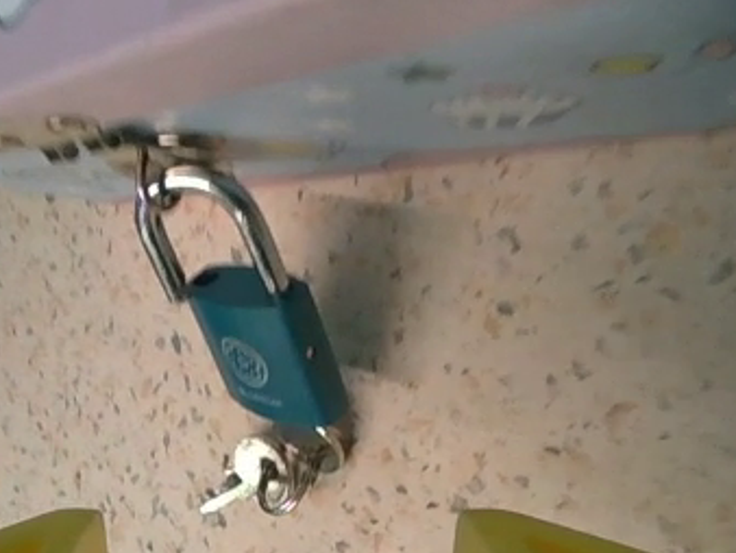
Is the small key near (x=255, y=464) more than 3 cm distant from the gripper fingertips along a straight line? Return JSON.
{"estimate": true}
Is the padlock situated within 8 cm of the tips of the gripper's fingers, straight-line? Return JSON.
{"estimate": true}
